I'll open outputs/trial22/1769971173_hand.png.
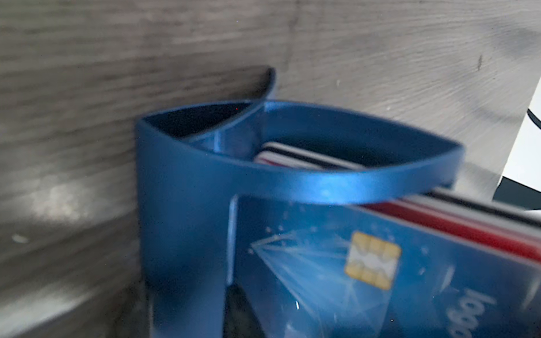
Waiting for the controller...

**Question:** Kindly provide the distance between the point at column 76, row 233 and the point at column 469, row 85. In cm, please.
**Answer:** 27.8 cm

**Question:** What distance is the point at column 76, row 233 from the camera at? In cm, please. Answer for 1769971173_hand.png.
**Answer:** 7.6 cm

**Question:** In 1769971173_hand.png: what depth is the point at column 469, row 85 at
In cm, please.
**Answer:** 28.8 cm

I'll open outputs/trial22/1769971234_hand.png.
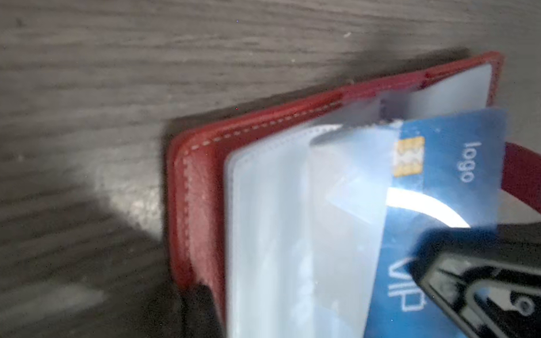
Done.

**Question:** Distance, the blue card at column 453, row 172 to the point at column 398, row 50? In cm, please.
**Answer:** 4.0 cm

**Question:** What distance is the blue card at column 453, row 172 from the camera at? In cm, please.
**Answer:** 12.0 cm

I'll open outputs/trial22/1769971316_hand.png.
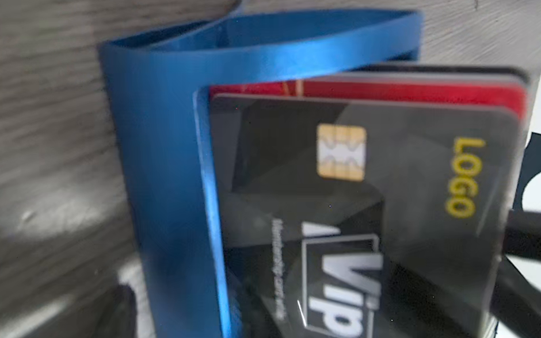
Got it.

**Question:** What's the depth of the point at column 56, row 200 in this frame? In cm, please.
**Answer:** 7.6 cm

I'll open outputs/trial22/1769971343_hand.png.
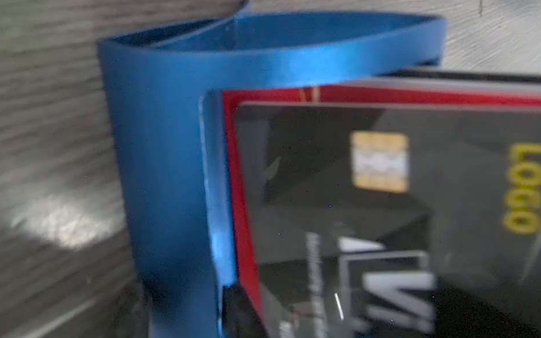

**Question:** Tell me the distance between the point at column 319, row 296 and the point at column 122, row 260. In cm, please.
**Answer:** 4.5 cm

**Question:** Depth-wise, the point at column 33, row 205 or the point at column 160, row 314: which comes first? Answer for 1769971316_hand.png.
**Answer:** the point at column 33, row 205

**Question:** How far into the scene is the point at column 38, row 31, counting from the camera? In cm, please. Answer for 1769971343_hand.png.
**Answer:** 5.7 cm

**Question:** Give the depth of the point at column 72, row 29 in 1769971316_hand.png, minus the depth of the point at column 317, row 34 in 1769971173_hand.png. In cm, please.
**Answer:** -4.9 cm

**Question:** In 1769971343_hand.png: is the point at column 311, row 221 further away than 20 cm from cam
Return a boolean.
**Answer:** false

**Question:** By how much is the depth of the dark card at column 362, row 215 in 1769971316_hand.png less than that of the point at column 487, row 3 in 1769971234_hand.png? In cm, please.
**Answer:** 8.4 cm

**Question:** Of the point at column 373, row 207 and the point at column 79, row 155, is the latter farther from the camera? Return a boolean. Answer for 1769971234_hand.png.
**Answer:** false

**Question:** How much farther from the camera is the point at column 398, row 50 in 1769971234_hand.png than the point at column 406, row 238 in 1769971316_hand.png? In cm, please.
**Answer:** 4.8 cm

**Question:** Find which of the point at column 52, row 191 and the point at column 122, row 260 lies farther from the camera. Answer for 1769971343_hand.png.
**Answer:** the point at column 122, row 260

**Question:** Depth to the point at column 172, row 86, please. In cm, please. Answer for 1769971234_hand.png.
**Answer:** 7.8 cm

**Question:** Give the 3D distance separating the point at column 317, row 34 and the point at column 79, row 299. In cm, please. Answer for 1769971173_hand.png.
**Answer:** 9.0 cm

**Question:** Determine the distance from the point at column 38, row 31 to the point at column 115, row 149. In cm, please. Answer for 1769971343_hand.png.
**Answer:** 2.9 cm

